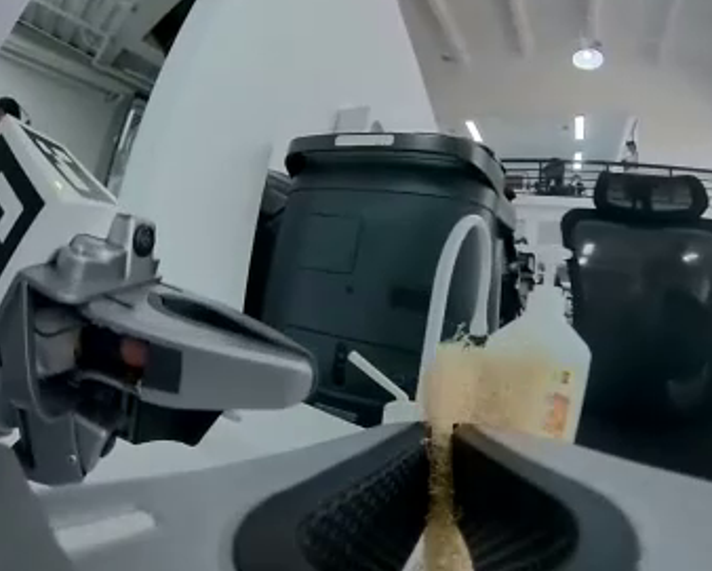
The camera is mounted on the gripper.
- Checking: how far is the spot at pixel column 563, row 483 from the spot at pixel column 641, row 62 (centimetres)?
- 684.4 cm
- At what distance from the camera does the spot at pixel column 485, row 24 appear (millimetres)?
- 4191 mm
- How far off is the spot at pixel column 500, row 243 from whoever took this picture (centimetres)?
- 67.0 cm
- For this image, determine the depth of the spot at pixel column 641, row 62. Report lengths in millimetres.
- 3234 mm
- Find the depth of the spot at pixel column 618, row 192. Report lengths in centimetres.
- 70.7 cm
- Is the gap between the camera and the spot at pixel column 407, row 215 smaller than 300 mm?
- No
